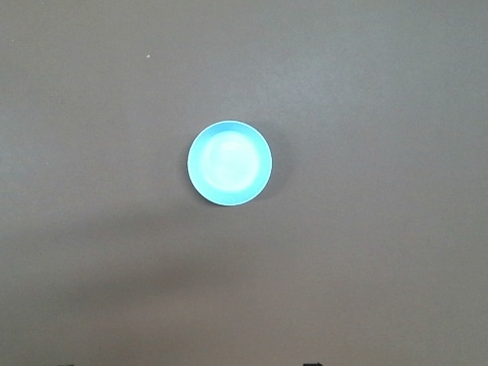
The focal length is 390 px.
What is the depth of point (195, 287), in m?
0.636
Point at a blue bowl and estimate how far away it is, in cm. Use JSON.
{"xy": [230, 162], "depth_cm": 58.4}
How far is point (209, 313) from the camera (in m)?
0.644
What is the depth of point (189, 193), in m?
0.605
